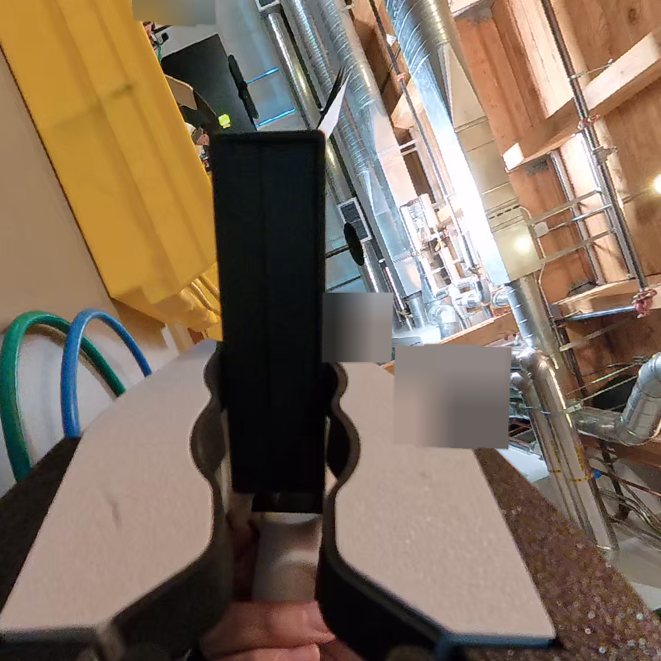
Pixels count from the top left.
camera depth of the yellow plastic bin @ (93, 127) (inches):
14.7
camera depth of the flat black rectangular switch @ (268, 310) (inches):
4.5
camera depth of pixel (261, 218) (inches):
4.4
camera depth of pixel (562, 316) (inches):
169.2
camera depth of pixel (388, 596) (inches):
2.5
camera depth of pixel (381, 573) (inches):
2.6
